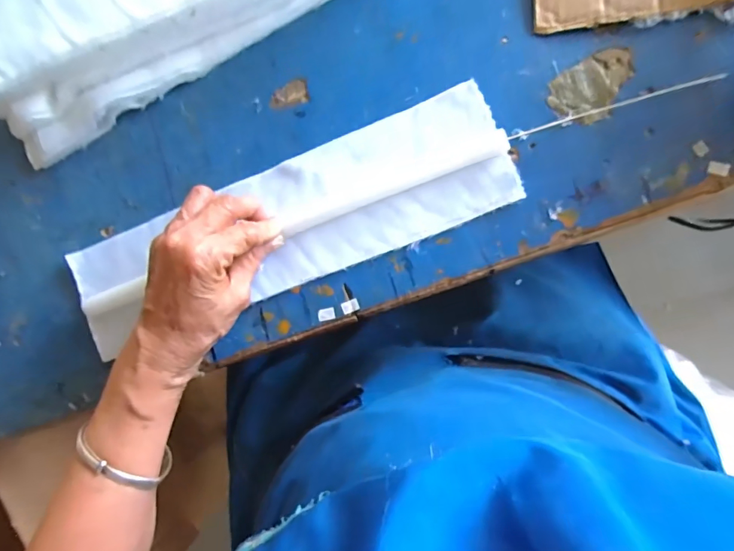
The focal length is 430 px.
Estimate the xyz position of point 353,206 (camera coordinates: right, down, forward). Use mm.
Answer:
(-11, -51, 313)

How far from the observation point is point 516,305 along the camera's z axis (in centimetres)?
38.2

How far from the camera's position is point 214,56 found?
1.055ft

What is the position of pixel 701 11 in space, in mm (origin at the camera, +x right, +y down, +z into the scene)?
(219, -174, 293)

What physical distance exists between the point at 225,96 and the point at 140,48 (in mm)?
64

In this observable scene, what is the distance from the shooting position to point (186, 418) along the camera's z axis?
2.087 ft

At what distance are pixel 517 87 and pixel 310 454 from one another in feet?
0.95

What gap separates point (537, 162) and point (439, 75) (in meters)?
0.09

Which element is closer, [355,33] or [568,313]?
[355,33]

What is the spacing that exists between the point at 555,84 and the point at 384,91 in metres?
0.12

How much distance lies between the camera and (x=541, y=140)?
0.30 m

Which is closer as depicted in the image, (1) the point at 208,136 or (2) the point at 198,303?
(2) the point at 198,303

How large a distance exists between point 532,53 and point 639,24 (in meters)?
0.07

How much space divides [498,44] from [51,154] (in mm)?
350

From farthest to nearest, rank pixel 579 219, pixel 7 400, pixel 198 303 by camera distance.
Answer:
pixel 7 400
pixel 579 219
pixel 198 303

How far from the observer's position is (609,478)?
170mm

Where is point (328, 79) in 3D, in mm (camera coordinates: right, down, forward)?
(-30, -147, 318)

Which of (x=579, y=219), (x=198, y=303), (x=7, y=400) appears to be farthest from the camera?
(x=7, y=400)

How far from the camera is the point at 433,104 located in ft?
1.00

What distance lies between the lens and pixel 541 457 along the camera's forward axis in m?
0.17

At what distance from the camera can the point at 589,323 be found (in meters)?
0.38

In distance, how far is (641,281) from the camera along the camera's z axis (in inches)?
42.50
